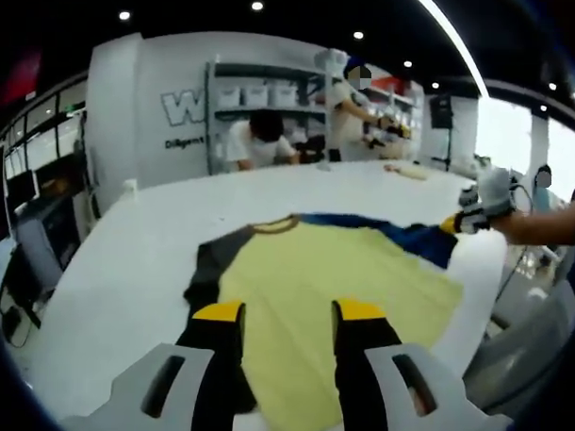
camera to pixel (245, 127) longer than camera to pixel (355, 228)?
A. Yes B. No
A
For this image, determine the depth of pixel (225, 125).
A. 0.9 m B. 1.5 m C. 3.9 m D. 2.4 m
D
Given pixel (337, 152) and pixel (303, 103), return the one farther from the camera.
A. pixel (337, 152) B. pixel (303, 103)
B
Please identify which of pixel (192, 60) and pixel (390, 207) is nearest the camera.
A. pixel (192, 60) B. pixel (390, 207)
B
